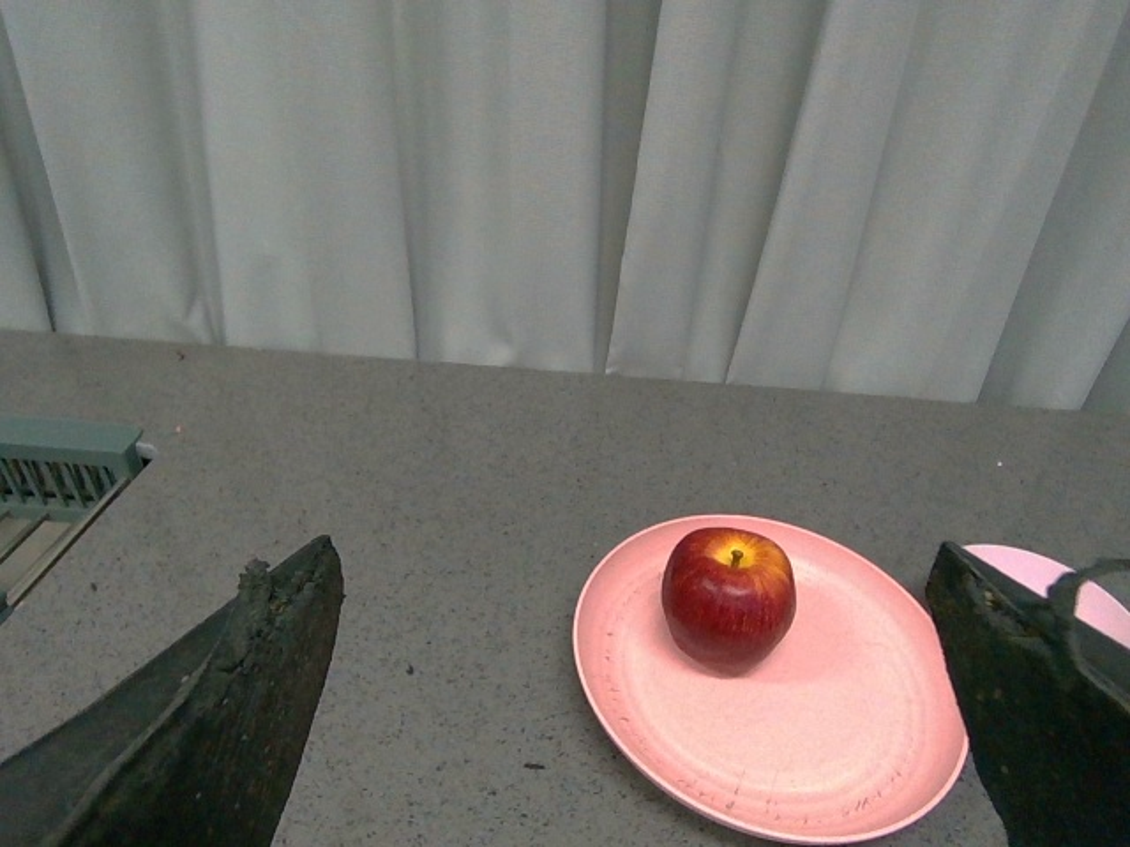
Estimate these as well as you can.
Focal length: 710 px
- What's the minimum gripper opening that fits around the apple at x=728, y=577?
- 7.5 cm
